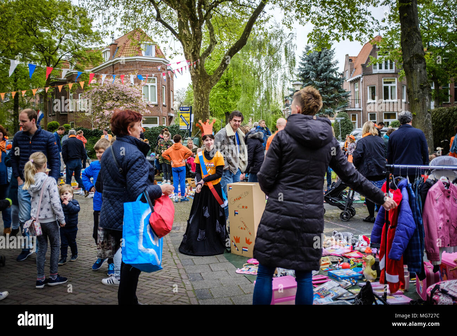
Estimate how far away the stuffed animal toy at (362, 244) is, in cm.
550.8
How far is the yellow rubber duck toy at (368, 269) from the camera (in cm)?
422.7
